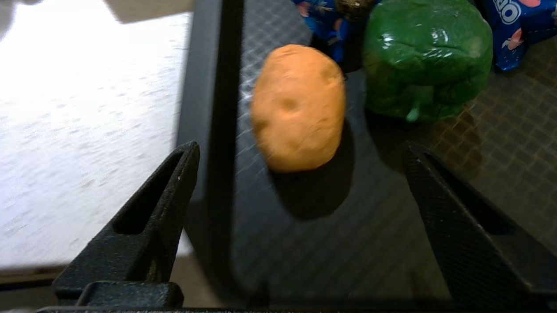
### I want to know how far the snack packets @ 520,24 is from the camera. Round it. Write numbers in words.
Twenty centimetres

### From the camera, how far is the black tray @ 304,245? Round it. Write numbers in words.
Nineteen centimetres

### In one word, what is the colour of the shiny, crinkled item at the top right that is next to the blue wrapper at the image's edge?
Green

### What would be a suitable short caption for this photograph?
Gripper above small items in a tray

### Does the point @ 299,108 lie beyond 36 centimetres of the camera?
No

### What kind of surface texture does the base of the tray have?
A fine, woven-looking texture

